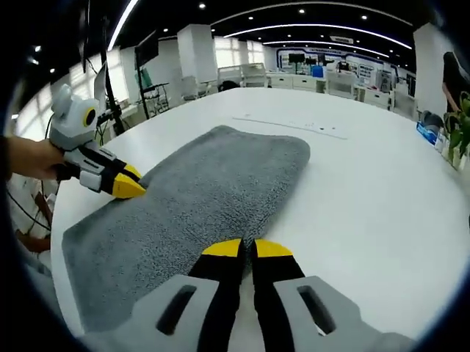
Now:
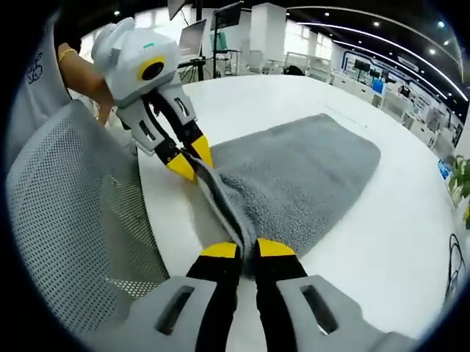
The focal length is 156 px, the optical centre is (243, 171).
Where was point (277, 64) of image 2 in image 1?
[211, 85]
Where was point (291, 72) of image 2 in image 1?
[225, 88]
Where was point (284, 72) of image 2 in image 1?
[219, 90]
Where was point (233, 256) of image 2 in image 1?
on the gripper
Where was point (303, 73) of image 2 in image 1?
[238, 85]
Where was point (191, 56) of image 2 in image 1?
[102, 111]
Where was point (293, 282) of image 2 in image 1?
on the gripper
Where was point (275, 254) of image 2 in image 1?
on the gripper
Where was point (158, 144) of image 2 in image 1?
moved
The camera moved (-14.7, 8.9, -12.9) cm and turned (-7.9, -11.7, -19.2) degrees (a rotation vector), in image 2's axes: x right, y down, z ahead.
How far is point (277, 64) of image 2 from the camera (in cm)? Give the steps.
Match in image 1: (211, 85)
Lens distortion: too large to triangulate
Depth by eye ≈ 282.8 cm
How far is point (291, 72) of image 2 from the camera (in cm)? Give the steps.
Match in image 1: (225, 88)
Lens distortion: too large to triangulate
Depth by eye ≈ 222.3 cm
